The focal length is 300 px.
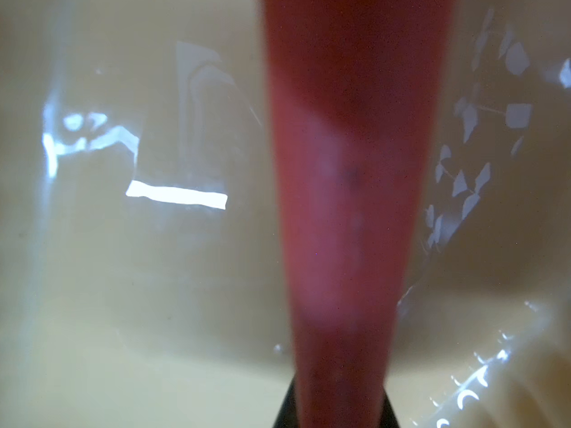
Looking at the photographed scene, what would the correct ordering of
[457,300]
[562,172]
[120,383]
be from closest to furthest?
[562,172] → [457,300] → [120,383]

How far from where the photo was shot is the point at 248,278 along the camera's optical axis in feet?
0.286

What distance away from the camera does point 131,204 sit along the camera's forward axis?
7.6 centimetres

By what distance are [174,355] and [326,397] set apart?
0.047 metres

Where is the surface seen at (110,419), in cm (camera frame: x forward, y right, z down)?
(11.6, -5.8, 6.5)

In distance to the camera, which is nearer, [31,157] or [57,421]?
[31,157]

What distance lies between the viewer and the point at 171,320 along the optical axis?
9.3cm

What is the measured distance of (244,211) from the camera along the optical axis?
0.078 m

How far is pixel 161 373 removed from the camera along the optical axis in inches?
4.06

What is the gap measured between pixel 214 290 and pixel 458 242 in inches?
2.63

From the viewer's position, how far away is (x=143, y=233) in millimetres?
80

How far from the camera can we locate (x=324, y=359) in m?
0.095

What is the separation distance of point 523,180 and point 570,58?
24mm

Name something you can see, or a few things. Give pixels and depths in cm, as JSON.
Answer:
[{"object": "box floor", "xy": [90, 305], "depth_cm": 9.2}]

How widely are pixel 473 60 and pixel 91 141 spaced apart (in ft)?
0.262

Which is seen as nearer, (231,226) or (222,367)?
(231,226)

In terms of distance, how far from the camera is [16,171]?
0.238 ft

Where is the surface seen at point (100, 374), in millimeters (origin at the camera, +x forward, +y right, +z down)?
(105, -56, 46)
